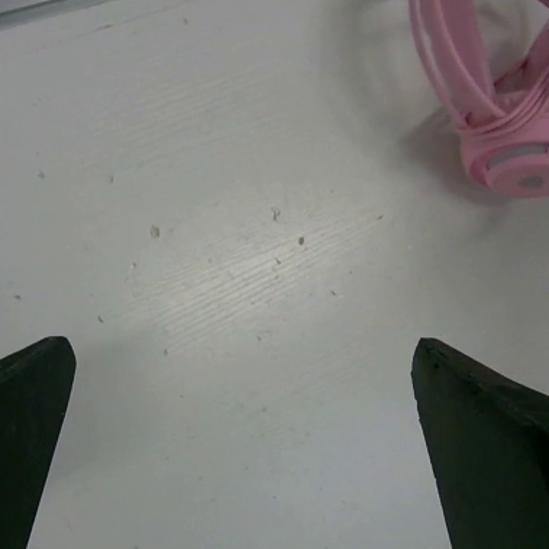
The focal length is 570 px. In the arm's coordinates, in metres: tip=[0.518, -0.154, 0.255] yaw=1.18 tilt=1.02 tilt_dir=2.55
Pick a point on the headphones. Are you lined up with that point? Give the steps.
Headphones: pixel (542, 131)
Spot straight below the gripper: (140, 349)
Error right in the picture ≈ 0.254 m
Error up in the picture ≈ 0.144 m
Picture right, in the arm's axes = (cos(yaw), sin(yaw)) = (cos(1.18), sin(1.18)) = (0.381, 0.925)
Picture up, in the arm's axes = (-sin(yaw), cos(yaw)) = (-0.925, 0.381)
Move = error right × picture right + error up × picture up = 0.254 × (0.381, 0.925) + 0.144 × (-0.925, 0.381) = (-0.036, 0.290) m
Goal = tip + move = (0.518, -0.154) + (-0.036, 0.290) = (0.482, 0.136) m
Distance to move = √((-0.036)² + 0.290²) = 0.292 m
Lined up (within 0.02 m)? 0.292 ≥ 0.02, so no
